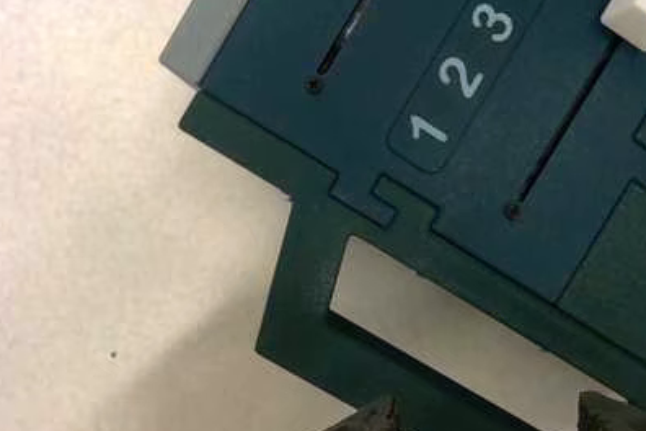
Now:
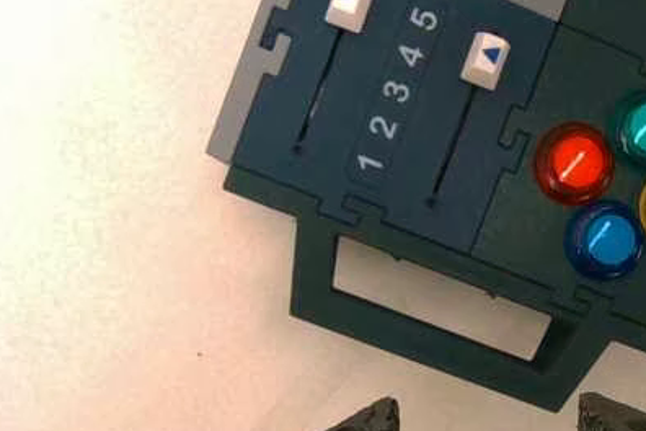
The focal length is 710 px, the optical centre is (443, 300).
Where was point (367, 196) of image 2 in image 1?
[414, 184]
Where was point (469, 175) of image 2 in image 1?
[578, 179]
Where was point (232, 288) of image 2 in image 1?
[176, 269]
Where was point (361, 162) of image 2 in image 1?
[414, 126]
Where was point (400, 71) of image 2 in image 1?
out of view
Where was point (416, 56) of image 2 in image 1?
out of view
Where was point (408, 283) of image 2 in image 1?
[427, 305]
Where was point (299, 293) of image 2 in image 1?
[275, 318]
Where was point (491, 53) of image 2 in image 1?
out of view
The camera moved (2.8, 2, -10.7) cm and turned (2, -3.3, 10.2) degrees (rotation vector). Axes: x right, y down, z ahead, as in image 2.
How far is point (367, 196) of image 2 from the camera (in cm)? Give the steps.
Same point in image 1: (414, 184)
Lens distortion: small
Corrected for the turn = (414, 184) rotated by (-2, 3.3, -10.2) degrees = (437, 213)
Disparity in x = 437 - 367 = 70 px
Pixels from centre = 437 - 443 = -6 px
Depth = (focal length * move right - pixels from centre * move ahead) / disparity = (710 * 2.8 - (-6) * (-10.7)) / 70 = (1988 - 64.2) / 70 = 1923.8 / 70 = 27.5 cm
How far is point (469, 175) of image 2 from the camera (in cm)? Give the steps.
Same point in image 1: (578, 179)
Lens distortion: small
Corrected for the turn = (578, 179) rotated by (-2, 3.3, -10.2) degrees = (598, 177)
Disparity in x = 598 - 469 = 129 px
Pixels from centre = 598 - 443 = 155 px
Depth = (focal length * move right - pixels from centre * move ahead) / disparity = (710 * 2.8 - 155 * (-10.7)) / 129 = (1988 - (-1658.5)) / 129 = 3646.5 / 129 = 28.3 cm
